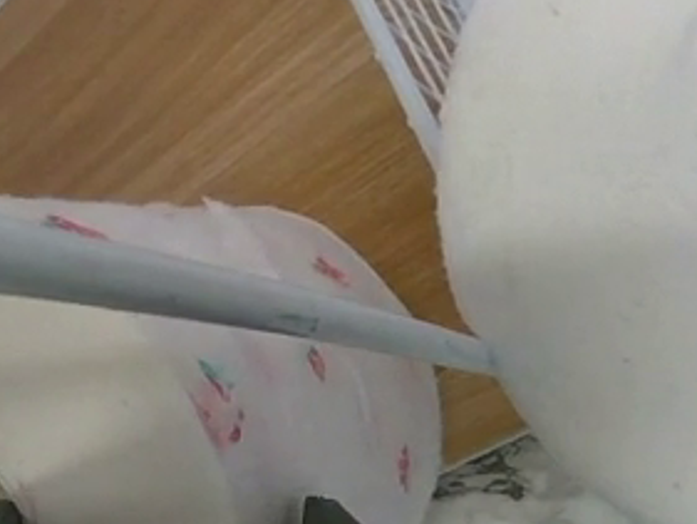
For this image, is the camera closer to the spot at column 380, row 212 or not, when compared with the spot at column 653, row 40? (yes/no)
no

Identify whichever of the spot at column 608, row 271 and the spot at column 244, row 1 lies farther from the camera. Use a full sentence.
Ranking the spot at column 608, row 271 and the spot at column 244, row 1 by depth, the farther comes out as the spot at column 244, row 1.

What is the distance between the camera and the spot at column 596, row 505, in cm? Use a full sentence.
From where the picture was taken, the spot at column 596, row 505 is about 22.5 centimetres away.

need distance the spot at column 380, row 212 to the spot at column 244, row 1
In cm, please. Reply in plain English.
Straight-line distance, the spot at column 380, row 212 to the spot at column 244, row 1: 7.0 centimetres.

